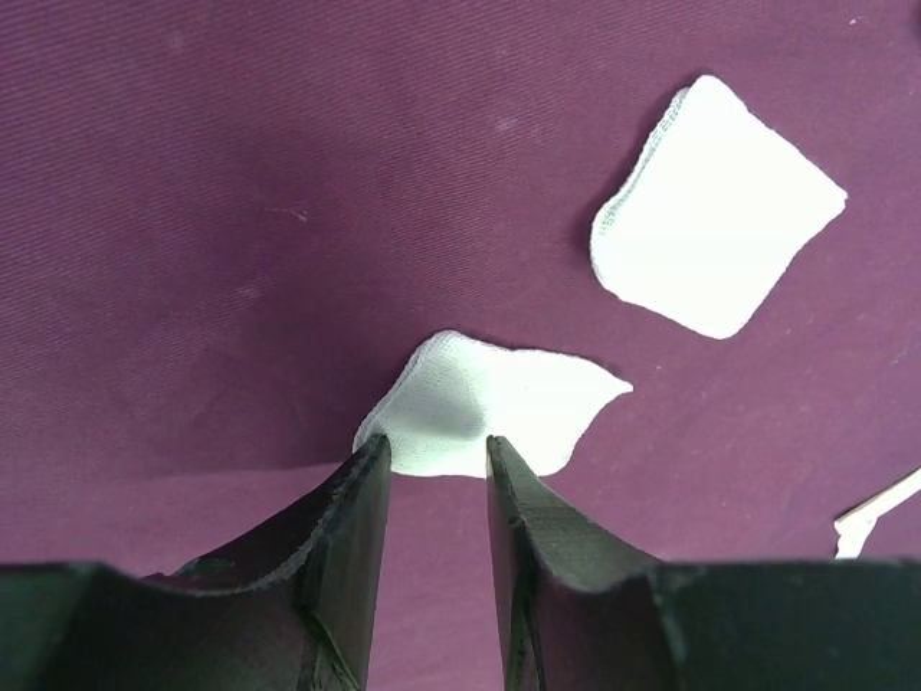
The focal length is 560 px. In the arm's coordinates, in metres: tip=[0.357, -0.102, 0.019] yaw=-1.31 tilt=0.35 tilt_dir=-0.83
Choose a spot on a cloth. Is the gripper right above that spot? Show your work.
Cloth: pixel (721, 200)
Going straight down, the gripper lands at: (435, 433)
Offset right in the picture: about 0.070 m
Offset up in the picture: about 0.058 m
Picture right, in the arm's axes = (cos(yaw), sin(yaw)) = (cos(-1.31), sin(-1.31)) = (0.258, -0.966)
Picture up, in the arm's axes = (-sin(yaw), cos(yaw)) = (0.966, 0.258)
Move = offset right * picture right + offset up * picture up = 0.070 * (0.258, -0.966) + 0.058 * (0.966, 0.258) = (0.074, -0.053) m
New position = tip + move = (0.357, -0.102) + (0.074, -0.053) = (0.431, -0.155) m
Length of the move = sqrt(0.074^2 + (-0.053)^2) = 0.091 m
Lined up (within 0.02 m)? 0.091 >= 0.02, so no
